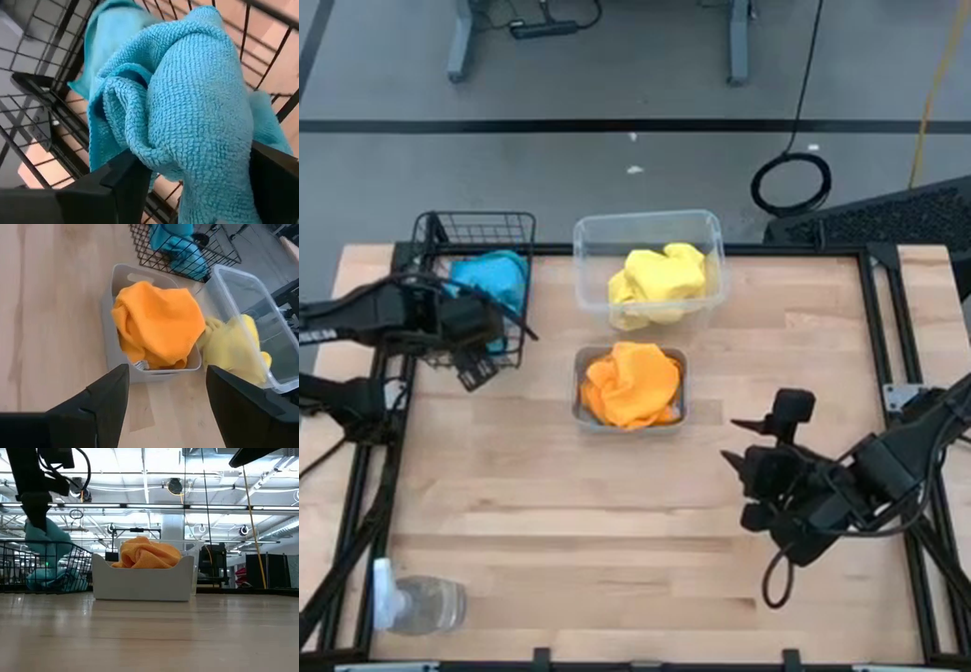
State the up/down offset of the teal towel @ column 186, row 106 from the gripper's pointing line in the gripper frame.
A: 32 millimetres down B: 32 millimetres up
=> B
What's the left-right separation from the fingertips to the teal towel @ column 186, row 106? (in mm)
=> 6 millimetres left
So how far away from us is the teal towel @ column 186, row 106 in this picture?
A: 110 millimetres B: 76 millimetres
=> B
